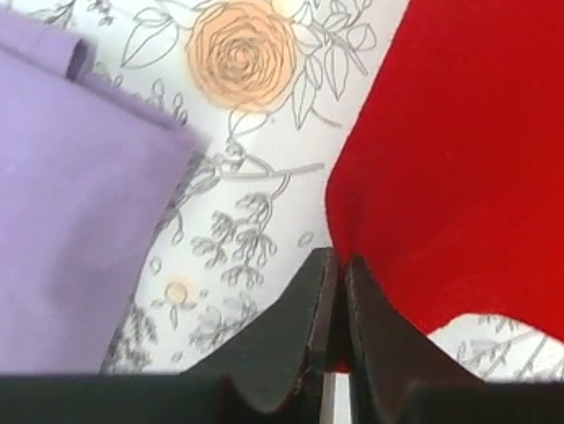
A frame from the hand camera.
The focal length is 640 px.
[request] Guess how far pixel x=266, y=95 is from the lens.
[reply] 21.9 cm
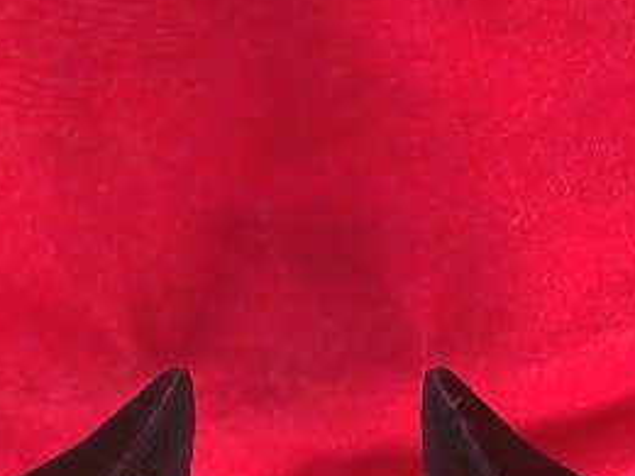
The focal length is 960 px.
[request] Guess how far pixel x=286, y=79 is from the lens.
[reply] 13.1 cm
